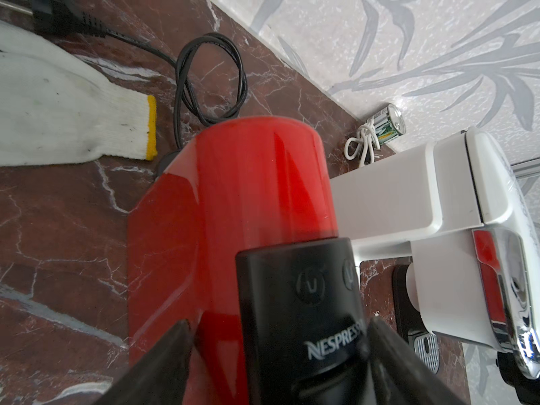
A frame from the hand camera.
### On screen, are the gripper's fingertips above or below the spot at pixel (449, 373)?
above

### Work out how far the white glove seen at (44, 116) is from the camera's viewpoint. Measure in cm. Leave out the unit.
19.7

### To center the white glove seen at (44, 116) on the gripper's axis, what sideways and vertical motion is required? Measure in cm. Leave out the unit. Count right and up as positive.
-20.4, 6.1

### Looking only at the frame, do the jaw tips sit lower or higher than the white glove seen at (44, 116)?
lower

